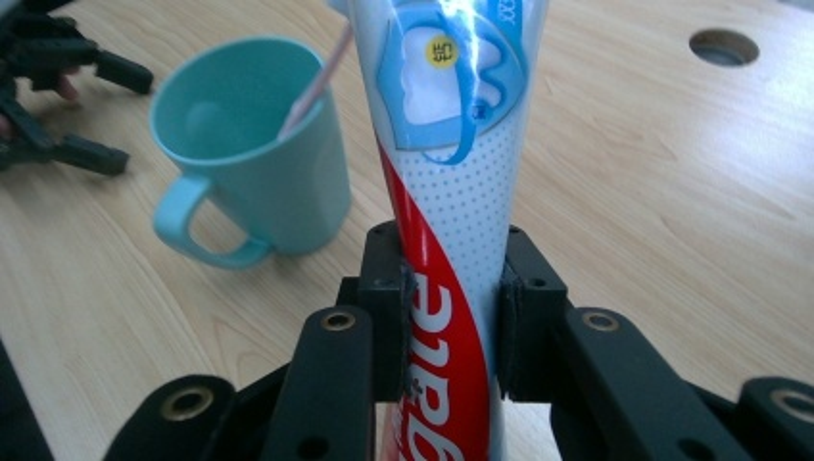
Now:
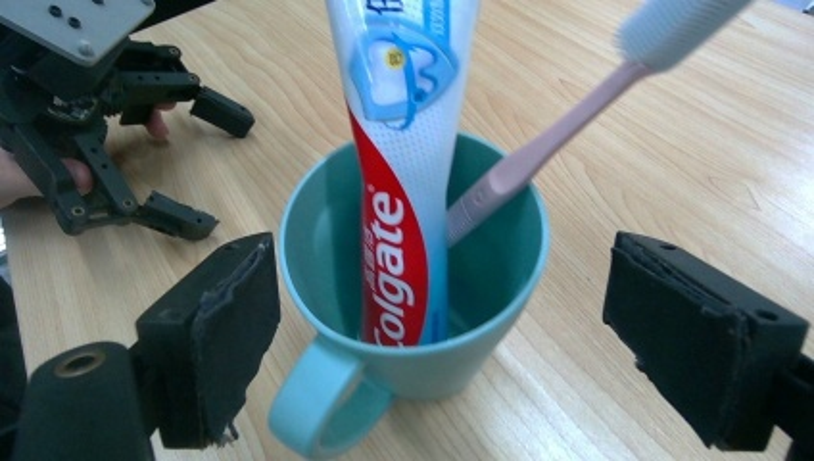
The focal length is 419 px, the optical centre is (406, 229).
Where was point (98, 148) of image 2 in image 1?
[12, 100]
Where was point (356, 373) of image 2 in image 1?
[207, 189]
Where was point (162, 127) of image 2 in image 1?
[72, 91]
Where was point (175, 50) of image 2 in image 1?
[71, 21]
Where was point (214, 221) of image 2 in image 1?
[124, 155]
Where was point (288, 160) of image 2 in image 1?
hidden
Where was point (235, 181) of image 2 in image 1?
[144, 129]
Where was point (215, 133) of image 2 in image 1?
[122, 93]
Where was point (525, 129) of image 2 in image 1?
hidden
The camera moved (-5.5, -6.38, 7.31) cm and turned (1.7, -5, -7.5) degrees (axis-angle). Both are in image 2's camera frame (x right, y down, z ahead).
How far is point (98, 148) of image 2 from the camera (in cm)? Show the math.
Match in image 1: (12, 100)
Lens distortion: small
With the camera's turn undone = (12, 100) rotated by (-1.7, 5, 7.5) degrees = (96, 78)
Shift in y = 78 - 148 = -70 px
Pixels from centre = 78 - 229 = -151 px
Depth = (focal length * move down - pixels from centre * move ahead) / shift = (419 * (-6.38) - (-151) * 7.31) / (-70) = (-2673.22 - (-1103.81)) / (-70) = -1569.41 / (-70) = 22.4 cm
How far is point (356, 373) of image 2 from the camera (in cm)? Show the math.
Match in image 1: (207, 189)
Lens distortion: small
With the camera's turn undone = (207, 189) rotated by (-1.7, 5, 7.5) degrees = (256, 180)
Shift in y = 180 - 373 = -193 px
Pixels from centre = 180 - 229 = -49 px
Depth = (focal length * move down - pixels from centre * move ahead) / shift = (419 * (-6.38) - (-49) * 7.31) / (-193) = (-2673.22 - (-358.19)) / (-193) = -2315.03 / (-193) = 12.0 cm
